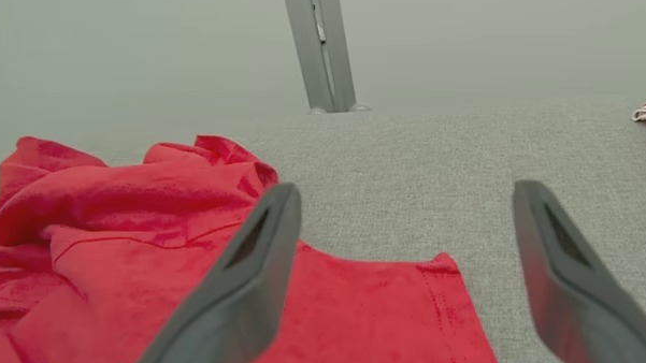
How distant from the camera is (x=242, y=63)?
842 millimetres

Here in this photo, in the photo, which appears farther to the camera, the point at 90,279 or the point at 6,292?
the point at 6,292

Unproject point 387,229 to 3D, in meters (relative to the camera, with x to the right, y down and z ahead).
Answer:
(0.040, 0.029, 0.320)

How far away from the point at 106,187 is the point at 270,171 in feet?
0.303

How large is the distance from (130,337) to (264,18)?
0.641 meters

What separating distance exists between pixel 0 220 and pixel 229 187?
0.438ft

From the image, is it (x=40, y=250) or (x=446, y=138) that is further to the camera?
(x=446, y=138)

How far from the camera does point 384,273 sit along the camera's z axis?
27.3cm

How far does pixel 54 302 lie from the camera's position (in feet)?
0.928

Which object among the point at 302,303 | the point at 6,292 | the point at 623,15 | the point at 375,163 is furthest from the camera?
the point at 623,15

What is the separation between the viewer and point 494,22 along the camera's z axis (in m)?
0.718

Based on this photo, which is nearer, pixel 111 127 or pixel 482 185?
pixel 482 185

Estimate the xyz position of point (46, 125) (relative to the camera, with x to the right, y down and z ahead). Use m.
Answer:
(-0.471, -0.098, 0.971)

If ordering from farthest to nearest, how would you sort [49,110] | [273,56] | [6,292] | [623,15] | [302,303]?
[49,110] > [273,56] > [623,15] > [6,292] > [302,303]

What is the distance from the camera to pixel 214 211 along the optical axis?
0.295m

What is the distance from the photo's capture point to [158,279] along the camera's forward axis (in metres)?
0.257

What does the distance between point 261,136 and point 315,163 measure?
0.276ft

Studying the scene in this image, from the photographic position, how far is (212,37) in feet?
2.718

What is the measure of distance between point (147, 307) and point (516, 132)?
0.963ft

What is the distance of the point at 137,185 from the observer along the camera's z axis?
30.2cm

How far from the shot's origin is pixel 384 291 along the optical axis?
0.264 meters

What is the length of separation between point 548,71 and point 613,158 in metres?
0.441

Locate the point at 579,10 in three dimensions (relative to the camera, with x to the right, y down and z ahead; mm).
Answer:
(354, -235, 683)
